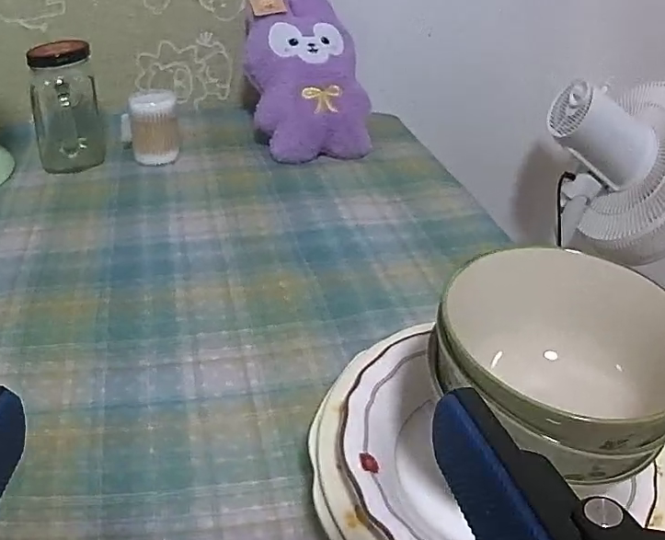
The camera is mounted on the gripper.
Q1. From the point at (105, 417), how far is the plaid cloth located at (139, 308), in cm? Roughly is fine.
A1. 11 cm.

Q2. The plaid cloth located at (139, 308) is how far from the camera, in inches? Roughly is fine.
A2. 16 in.

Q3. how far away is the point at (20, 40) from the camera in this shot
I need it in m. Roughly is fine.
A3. 0.59 m.

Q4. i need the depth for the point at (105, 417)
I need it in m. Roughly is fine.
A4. 0.32 m.

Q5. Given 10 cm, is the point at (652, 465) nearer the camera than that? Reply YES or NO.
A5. NO.

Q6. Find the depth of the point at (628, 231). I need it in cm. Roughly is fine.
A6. 72 cm.

